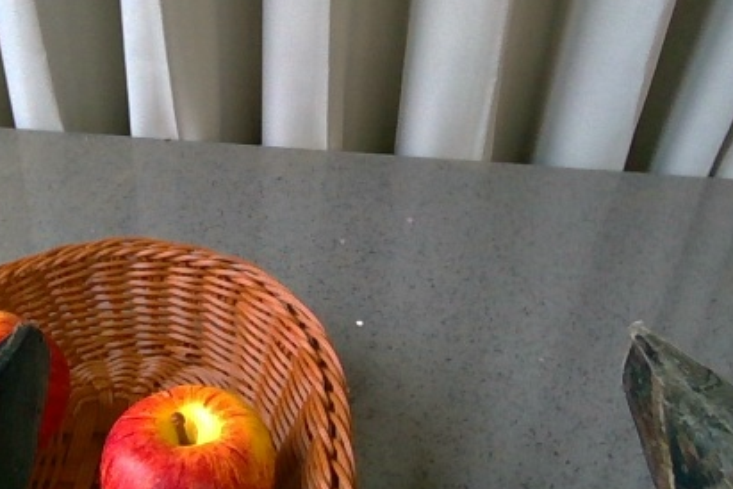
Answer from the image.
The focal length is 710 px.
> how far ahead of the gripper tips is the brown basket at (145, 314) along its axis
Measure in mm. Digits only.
260
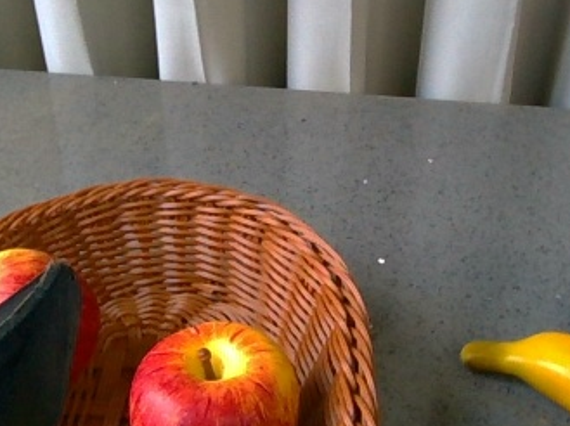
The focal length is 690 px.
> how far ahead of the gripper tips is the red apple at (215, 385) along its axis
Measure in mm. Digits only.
118
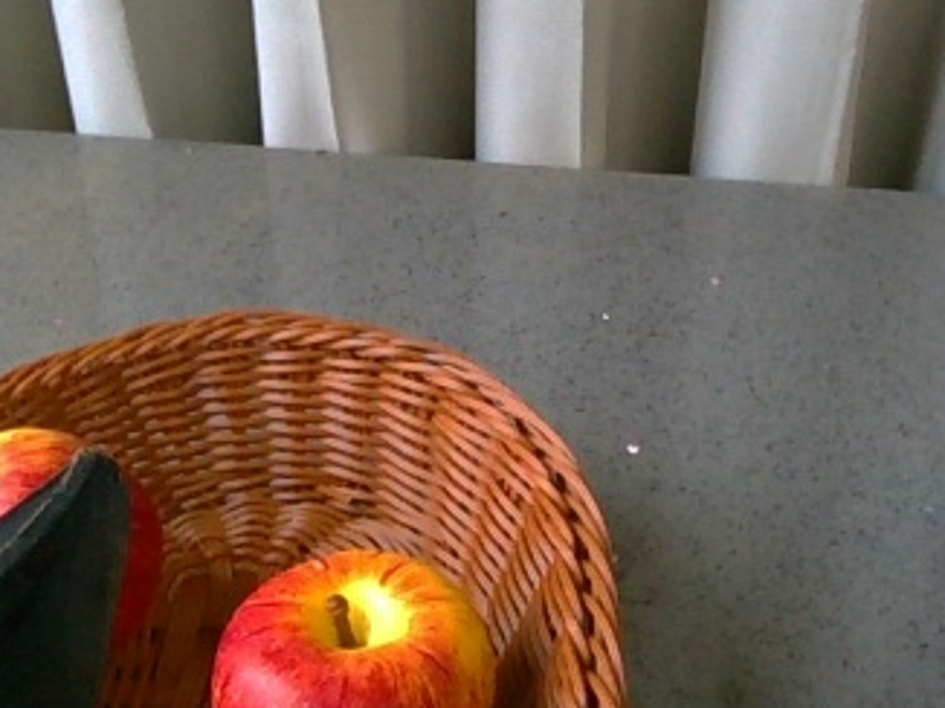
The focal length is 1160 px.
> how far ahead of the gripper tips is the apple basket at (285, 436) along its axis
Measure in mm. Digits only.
261
